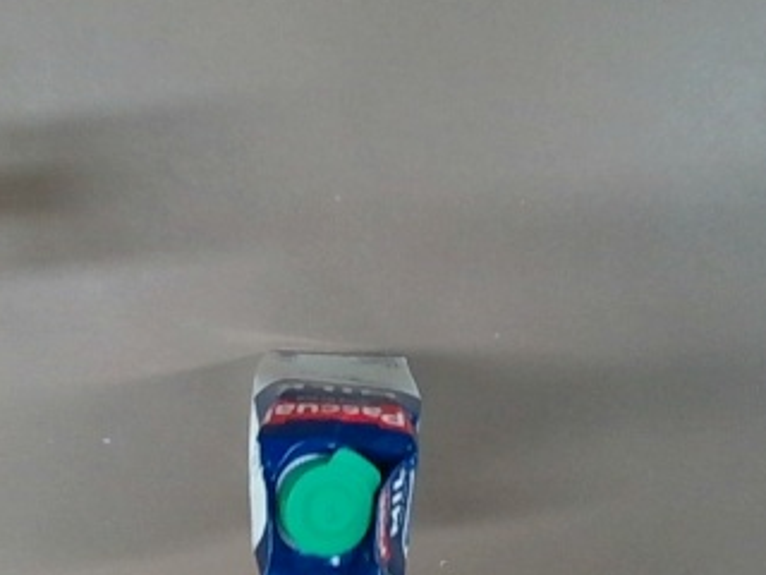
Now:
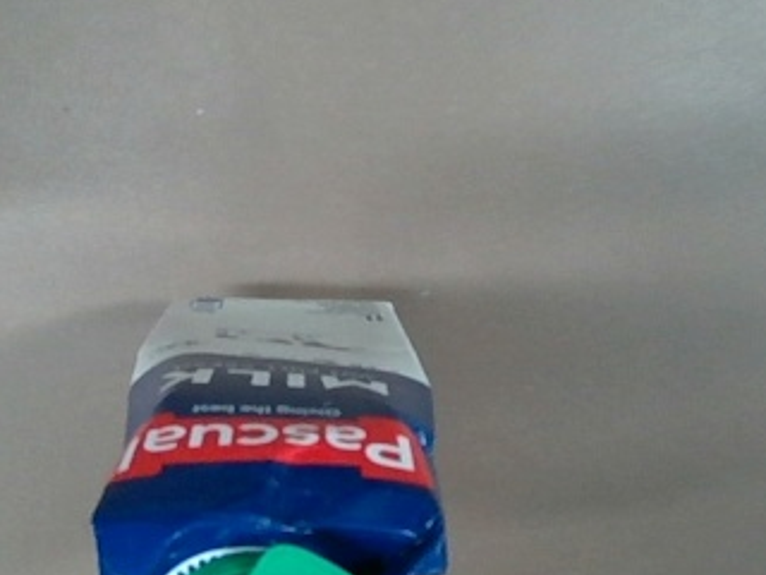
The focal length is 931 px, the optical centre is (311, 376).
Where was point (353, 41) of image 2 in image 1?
[448, 150]
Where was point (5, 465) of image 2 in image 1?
[174, 454]
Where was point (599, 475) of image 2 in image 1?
[621, 475]
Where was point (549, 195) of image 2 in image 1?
[588, 264]
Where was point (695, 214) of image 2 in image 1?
[695, 281]
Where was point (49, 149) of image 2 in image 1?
[223, 220]
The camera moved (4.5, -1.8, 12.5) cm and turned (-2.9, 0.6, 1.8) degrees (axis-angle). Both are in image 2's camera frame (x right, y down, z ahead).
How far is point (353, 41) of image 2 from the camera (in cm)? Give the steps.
Same point in image 1: (448, 150)
Lens distortion: small
Corrected for the turn = (448, 150) rotated by (2.9, -0.6, -1.8) degrees = (432, 96)
Parallax in x = 432 − 353 = 79 px
Pixels from centre = 432 − 311 = 121 px
Depth = (focal length × move right − pixels from centre × move ahead) ÷ parallax = (931 × 4.5 − 121 × 12.5) ÷ 79 = (4189.5 − 1512.5) ÷ 79 = 2677 ÷ 79 = 33.9 cm
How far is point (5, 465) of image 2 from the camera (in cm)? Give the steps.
Same point in image 1: (174, 454)
Lens distortion: small
Corrected for the turn = (174, 454) rotated by (2.9, -0.6, -1.8) degrees = (166, 411)
Parallax in x = 166 − 5 = 161 px
Pixels from centre = 166 − 311 = -145 px
Depth = (focal length × move right − pixels from centre × move ahead) ÷ parallax = (931 × 4.5 − (-145) × 12.5) ÷ 161 = (4189.5 − (-1812.5)) ÷ 161 = 6002 ÷ 161 = 37.3 cm
